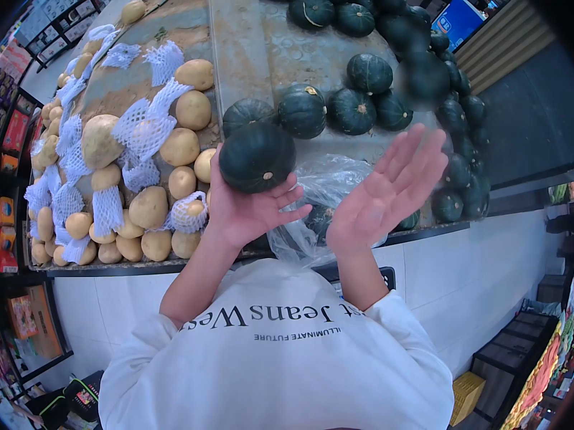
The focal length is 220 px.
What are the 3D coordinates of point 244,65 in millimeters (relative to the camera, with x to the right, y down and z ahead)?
(-76, -288, 344)

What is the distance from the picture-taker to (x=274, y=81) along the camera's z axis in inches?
14.66

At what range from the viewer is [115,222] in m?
0.324

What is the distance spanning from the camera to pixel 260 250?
1.398 feet

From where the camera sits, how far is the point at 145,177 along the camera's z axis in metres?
0.369

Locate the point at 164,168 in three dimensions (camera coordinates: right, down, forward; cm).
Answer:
(-25.4, -10.1, 40.2)

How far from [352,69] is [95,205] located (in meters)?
0.565

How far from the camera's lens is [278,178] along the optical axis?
254mm

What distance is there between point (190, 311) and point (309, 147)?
1.199 feet

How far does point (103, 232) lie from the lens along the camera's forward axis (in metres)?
0.311

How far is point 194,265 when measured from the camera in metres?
0.284

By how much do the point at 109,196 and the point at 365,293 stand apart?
1.586 feet

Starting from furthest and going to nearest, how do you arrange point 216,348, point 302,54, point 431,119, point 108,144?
point 431,119 → point 302,54 → point 108,144 → point 216,348

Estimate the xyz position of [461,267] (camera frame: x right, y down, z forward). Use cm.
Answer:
(170.8, 47.8, 159.6)

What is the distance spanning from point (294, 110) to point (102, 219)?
408 mm

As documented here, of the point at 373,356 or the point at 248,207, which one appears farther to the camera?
the point at 248,207

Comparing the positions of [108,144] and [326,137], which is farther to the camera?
[326,137]

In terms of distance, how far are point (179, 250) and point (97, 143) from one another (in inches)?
10.34

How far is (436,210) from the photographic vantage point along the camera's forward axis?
523mm

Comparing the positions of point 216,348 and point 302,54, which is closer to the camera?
point 216,348

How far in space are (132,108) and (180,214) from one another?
0.666ft

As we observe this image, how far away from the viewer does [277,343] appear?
0.637ft

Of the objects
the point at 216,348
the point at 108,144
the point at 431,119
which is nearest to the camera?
the point at 216,348
